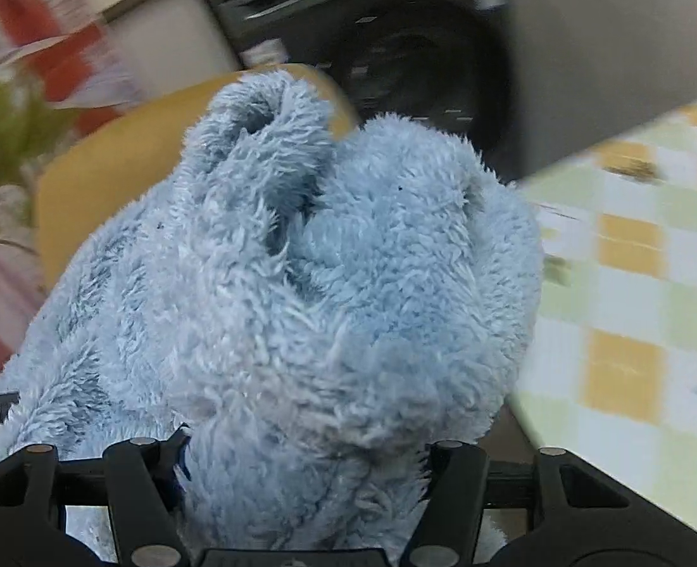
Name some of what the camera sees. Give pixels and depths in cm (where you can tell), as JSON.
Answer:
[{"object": "checked yellow-green cloth", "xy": [678, 299]}, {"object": "dark appliance", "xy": [412, 52], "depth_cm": 85.9}]

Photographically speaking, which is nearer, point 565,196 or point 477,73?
point 565,196

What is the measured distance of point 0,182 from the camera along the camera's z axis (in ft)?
1.527

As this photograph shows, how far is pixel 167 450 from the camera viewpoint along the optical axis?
9.5 cm

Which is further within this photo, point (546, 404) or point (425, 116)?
point (425, 116)

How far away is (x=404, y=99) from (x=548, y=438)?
86.1 cm

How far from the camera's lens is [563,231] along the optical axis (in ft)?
0.914

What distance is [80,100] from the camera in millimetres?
506

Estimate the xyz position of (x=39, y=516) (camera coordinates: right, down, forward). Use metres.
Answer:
(-0.049, 0.038, 0.055)

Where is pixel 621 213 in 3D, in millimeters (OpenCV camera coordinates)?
(190, -50, 273)

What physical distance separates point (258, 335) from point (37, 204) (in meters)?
0.559

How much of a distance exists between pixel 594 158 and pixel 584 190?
0.040 m

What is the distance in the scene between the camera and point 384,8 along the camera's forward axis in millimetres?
777

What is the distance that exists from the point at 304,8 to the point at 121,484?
0.862 meters

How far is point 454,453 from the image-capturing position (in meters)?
0.090

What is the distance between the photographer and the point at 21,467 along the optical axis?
6.9 cm

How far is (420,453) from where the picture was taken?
9.5 centimetres

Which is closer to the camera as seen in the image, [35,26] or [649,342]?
[649,342]
